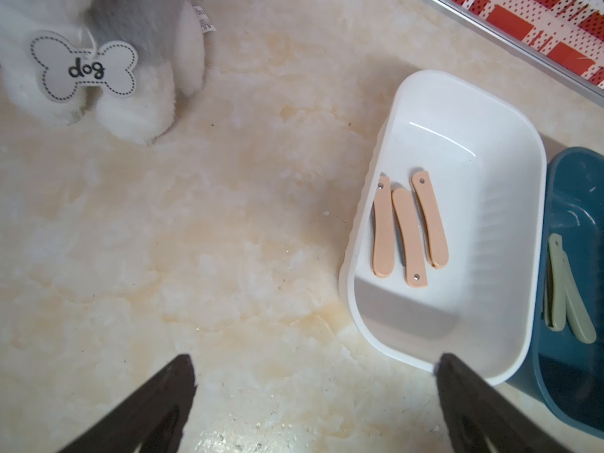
What is the depth value of the white bin @ 504,235 in meters? Leave out the unit.
Answer:
0.249
What is the depth value of the point at 504,70 in meters? Leave out the unit.
Answer:
0.337
What is the depth value of the point at 534,343 in meters? Leave out the unit.
Answer:
0.198
What is the depth value of the point at 385,394 in meters? Leave out the unit.
Answer:
0.241
